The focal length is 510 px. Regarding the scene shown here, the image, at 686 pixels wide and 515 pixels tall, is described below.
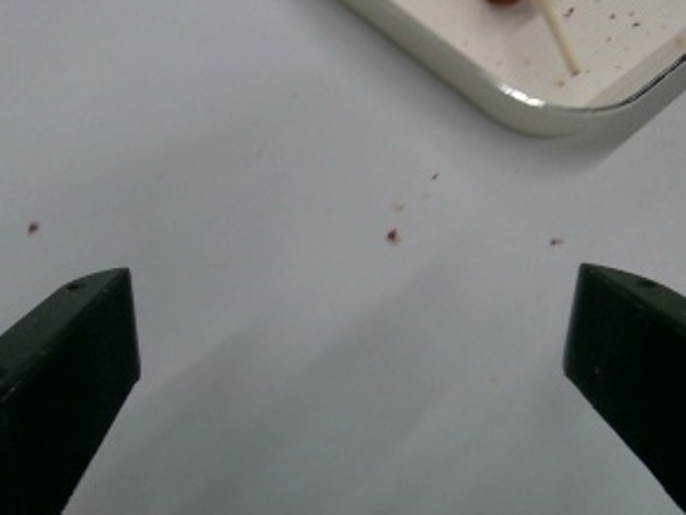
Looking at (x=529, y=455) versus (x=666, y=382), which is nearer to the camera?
(x=666, y=382)

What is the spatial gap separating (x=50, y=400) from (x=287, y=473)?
0.207 feet

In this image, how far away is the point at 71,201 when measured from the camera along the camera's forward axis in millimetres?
140

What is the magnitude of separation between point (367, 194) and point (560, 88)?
7.9 cm

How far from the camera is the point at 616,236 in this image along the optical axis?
15.4 cm

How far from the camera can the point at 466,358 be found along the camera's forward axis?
5.15 inches

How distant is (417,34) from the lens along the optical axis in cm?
16.3

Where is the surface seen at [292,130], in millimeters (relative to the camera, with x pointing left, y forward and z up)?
(16, 161, 40)

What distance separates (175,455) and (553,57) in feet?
0.572

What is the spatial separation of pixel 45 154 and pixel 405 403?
12.7 centimetres

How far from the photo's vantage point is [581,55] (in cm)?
18.5

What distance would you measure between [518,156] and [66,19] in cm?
16.3

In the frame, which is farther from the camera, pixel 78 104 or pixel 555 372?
pixel 78 104

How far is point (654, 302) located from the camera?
81 millimetres

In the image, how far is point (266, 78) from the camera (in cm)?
17.0

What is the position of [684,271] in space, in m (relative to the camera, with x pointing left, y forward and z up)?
(-0.095, 0.150, -0.004)

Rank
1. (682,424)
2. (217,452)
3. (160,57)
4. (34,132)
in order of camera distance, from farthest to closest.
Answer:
(160,57) > (34,132) > (217,452) > (682,424)

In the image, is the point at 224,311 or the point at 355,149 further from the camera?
the point at 355,149

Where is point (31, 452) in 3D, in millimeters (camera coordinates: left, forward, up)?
(39, 60, -25)

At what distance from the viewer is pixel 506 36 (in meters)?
0.186

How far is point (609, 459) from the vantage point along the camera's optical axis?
0.404 ft

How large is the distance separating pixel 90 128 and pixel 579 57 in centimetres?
16.7

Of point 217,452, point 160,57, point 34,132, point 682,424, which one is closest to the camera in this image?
point 682,424
